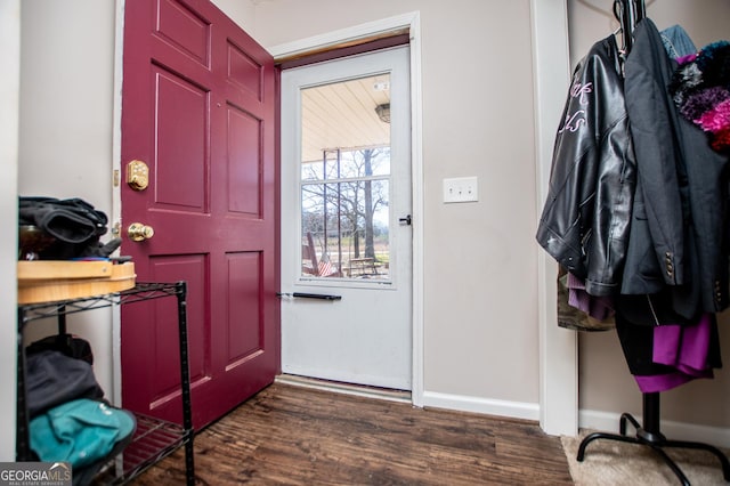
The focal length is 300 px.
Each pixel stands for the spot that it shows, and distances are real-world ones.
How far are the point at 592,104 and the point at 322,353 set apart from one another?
1717 millimetres

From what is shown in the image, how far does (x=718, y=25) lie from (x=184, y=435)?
2.44 m

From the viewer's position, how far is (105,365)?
1074mm

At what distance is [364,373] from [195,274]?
106 centimetres

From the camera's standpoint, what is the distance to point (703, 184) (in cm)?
79

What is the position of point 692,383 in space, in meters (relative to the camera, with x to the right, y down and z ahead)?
(1.35, 0.58, 1.26)

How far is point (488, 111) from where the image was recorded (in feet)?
4.86

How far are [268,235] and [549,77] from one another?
62.7 inches

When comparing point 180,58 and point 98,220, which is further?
point 180,58

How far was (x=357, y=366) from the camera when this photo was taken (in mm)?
1776

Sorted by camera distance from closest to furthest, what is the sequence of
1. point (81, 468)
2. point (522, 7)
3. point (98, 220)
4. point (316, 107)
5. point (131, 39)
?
point (81, 468) < point (98, 220) < point (131, 39) < point (522, 7) < point (316, 107)

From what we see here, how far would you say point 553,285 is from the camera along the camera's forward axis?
132cm

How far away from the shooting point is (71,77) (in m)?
1.01

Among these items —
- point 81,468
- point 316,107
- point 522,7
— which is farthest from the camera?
point 316,107

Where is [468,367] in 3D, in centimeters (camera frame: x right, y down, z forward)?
(51, 62, 151)

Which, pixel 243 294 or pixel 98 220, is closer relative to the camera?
pixel 98 220

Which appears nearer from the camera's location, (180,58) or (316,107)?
(180,58)

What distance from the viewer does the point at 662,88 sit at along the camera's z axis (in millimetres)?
854

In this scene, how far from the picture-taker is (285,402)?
1611mm

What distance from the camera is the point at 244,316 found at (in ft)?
5.30

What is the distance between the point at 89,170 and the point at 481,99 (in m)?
1.65

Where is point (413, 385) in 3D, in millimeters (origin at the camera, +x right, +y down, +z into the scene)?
(252, 739, 1585)

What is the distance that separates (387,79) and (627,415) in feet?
6.41
